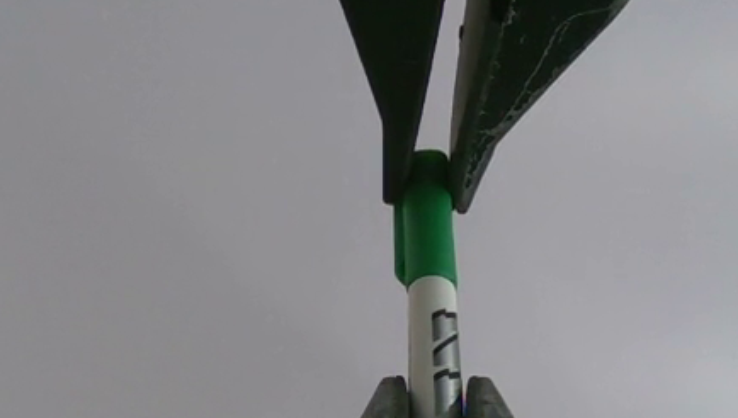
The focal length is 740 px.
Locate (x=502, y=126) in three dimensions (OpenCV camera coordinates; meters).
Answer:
(0.029, -0.017, 0.156)

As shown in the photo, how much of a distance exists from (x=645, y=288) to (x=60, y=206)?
576mm

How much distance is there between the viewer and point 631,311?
2.539ft

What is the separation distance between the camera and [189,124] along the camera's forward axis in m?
0.657

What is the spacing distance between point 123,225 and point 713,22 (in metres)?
0.614

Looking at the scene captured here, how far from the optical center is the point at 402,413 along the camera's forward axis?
0.357 ft

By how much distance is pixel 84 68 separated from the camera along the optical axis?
0.635m

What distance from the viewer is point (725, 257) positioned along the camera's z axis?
2.604 feet

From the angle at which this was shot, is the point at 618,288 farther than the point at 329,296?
Yes

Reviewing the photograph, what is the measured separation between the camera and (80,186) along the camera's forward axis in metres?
0.642

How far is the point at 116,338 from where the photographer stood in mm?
660

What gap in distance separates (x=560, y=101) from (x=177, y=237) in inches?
15.11

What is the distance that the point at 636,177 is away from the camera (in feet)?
2.482

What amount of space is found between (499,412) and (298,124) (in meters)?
0.581

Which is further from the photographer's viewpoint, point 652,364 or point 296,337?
point 652,364

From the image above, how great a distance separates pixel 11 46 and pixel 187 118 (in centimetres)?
13.7

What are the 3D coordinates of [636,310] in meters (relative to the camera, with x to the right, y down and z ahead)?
(0.295, 0.111, 0.775)

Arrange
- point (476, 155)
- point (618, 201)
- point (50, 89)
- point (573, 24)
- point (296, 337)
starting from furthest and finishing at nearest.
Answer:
point (618, 201), point (296, 337), point (50, 89), point (476, 155), point (573, 24)

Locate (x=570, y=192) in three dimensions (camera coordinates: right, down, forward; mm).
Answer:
(207, -17, 741)

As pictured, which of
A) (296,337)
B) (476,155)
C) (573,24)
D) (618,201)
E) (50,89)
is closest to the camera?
(573,24)

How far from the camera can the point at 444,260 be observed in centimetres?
15.4

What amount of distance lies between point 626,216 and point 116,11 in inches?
20.30

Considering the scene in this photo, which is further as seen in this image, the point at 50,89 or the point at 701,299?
the point at 701,299
